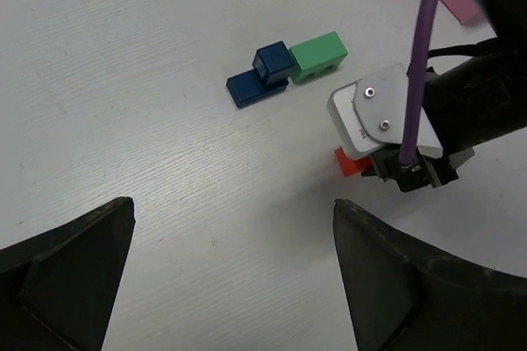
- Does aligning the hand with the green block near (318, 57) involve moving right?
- yep
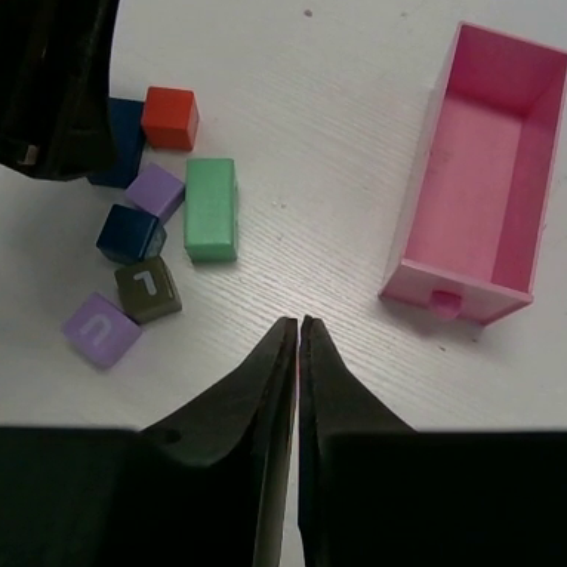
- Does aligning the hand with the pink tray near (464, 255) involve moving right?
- yep
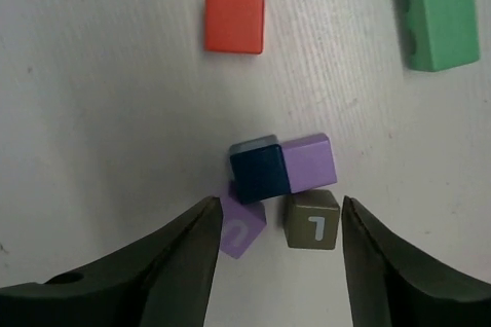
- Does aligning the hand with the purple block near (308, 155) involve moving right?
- yep
